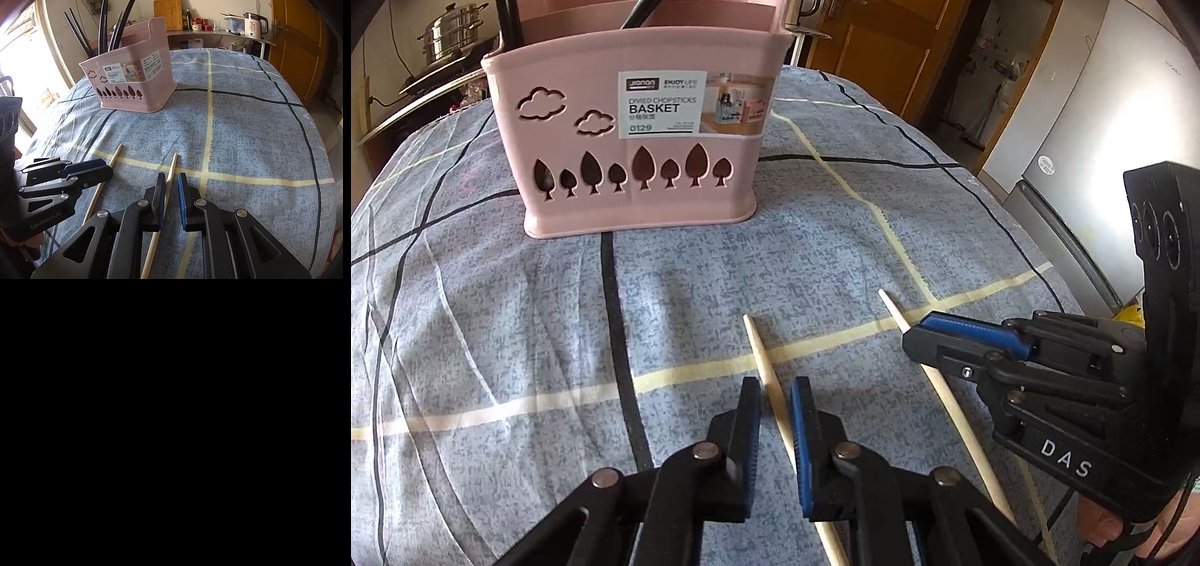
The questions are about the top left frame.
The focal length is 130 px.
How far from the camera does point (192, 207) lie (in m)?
0.07

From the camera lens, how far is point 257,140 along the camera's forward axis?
13.5 cm

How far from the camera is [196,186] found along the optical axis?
0.12 m

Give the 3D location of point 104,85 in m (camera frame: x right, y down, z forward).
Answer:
(-0.113, -0.099, 0.189)

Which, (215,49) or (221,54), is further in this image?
(215,49)

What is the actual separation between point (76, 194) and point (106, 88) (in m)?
0.18

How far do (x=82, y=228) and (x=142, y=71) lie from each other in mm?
170

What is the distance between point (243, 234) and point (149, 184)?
100mm

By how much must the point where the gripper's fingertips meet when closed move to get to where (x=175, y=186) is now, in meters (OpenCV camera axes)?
(0.004, 0.004, -0.006)

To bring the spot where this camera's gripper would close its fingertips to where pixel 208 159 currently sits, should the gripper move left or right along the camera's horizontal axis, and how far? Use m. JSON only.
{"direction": "right", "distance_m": 0.039}

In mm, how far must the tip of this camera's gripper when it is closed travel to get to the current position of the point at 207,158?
44

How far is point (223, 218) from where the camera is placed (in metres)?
0.07

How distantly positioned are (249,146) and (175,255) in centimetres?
13.6

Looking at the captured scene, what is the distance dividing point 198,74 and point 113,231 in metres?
0.30

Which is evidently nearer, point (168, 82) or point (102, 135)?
point (102, 135)

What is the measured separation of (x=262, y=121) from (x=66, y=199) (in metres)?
0.24

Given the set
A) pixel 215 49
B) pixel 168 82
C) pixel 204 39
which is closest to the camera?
pixel 168 82

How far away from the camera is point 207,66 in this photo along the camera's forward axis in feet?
0.92

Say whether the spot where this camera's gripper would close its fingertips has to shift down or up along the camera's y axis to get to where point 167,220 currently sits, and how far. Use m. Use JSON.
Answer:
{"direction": "down", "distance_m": 0.032}

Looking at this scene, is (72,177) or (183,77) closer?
(72,177)

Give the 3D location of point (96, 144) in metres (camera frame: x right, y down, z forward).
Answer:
(-0.110, 0.001, 0.174)

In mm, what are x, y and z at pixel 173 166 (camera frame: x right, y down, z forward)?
(3, 23, 134)

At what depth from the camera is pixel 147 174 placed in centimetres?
13.5

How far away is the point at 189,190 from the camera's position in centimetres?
9.2

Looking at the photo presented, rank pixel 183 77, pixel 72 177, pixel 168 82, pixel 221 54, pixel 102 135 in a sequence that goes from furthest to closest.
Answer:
1. pixel 221 54
2. pixel 183 77
3. pixel 168 82
4. pixel 102 135
5. pixel 72 177

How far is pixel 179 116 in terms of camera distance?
17.8 cm

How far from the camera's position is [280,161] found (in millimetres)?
112
